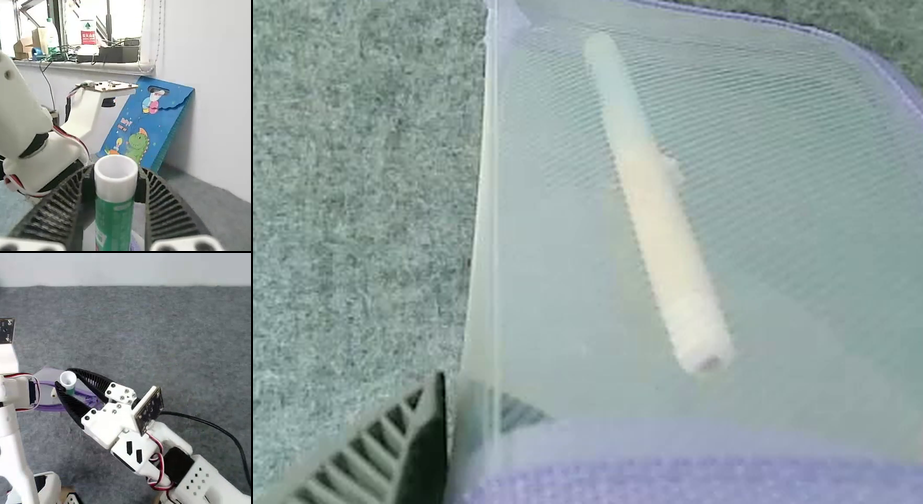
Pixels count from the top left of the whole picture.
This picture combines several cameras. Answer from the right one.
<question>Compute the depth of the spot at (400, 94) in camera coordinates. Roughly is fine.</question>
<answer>approx. 10 in</answer>
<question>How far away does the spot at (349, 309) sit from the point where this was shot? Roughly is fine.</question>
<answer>approx. 10 in</answer>
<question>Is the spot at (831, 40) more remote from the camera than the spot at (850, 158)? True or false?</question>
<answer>true</answer>
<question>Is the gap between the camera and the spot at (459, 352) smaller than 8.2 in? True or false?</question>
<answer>false</answer>
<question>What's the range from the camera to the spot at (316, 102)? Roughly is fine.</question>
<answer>approx. 10 in</answer>
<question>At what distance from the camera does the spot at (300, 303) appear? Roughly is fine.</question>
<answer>approx. 10 in</answer>
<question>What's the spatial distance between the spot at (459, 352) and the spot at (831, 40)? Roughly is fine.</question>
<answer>approx. 6 in</answer>
